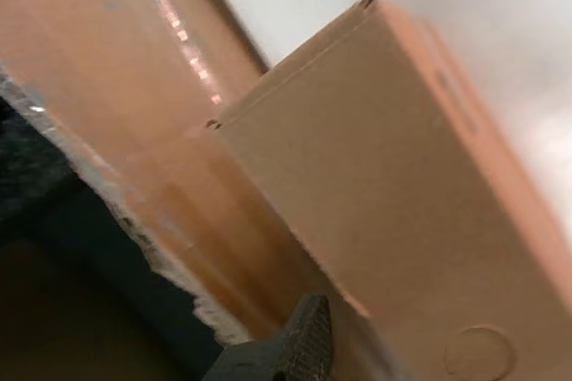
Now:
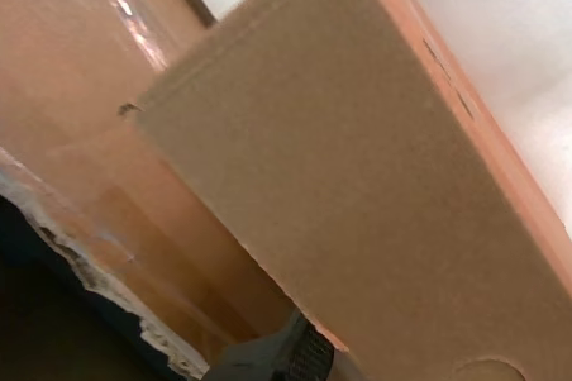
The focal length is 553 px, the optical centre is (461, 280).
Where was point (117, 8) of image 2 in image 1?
[175, 36]
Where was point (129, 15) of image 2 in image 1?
[185, 42]
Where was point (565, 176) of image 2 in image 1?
[570, 189]
